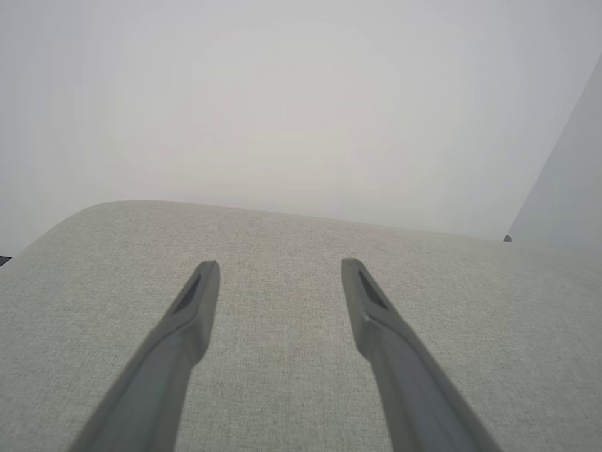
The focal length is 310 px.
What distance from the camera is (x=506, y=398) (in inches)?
9.70

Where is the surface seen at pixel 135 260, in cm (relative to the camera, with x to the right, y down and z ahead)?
(-18.8, 3.9, 34.1)

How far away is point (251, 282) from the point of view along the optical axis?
0.325m

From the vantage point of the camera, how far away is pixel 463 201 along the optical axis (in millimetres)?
745

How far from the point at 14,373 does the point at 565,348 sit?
0.475 m

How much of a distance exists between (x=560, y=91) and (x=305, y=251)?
65.7 centimetres

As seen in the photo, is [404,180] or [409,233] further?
[404,180]

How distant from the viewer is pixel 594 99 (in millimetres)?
631

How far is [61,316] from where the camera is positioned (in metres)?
0.263

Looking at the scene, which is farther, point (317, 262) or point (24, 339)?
point (317, 262)

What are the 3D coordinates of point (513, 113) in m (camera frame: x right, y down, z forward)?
(0.448, -0.236, 0.647)

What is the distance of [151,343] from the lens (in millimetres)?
71

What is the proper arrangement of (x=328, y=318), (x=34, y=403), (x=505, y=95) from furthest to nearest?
1. (x=505, y=95)
2. (x=328, y=318)
3. (x=34, y=403)

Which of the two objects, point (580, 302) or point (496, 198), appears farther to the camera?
point (496, 198)

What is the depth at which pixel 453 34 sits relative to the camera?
57.4 centimetres

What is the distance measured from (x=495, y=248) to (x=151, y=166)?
0.707 m

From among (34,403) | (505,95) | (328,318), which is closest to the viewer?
(34,403)

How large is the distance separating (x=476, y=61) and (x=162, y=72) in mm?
630

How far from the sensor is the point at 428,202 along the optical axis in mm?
745

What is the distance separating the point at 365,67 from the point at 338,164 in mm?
203

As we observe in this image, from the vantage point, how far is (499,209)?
756mm

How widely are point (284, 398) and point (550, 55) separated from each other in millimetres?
773

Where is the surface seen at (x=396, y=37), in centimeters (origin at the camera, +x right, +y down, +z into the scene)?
(18.3, -36.0, 57.6)
